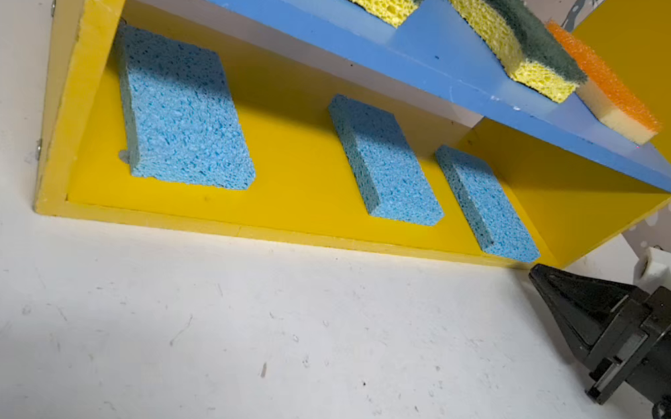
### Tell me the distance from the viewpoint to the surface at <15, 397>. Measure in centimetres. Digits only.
16.4

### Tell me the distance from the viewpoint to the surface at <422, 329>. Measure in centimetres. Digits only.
33.6

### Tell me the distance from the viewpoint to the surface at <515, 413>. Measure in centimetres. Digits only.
34.4

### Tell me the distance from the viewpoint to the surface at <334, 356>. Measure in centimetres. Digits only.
27.2

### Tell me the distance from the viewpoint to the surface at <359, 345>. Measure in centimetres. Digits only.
29.1

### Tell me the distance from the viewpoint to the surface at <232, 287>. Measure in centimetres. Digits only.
25.6

